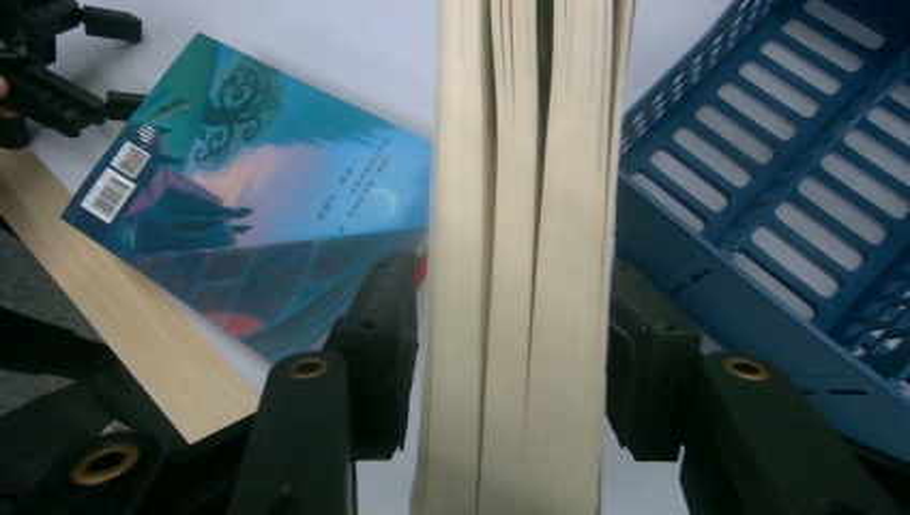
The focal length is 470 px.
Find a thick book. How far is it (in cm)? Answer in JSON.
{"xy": [254, 192], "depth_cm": 30.8}
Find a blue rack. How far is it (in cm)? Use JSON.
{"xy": [767, 262], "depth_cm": 29.3}
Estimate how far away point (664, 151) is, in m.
0.32
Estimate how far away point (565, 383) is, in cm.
7.9
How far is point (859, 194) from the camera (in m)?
0.30
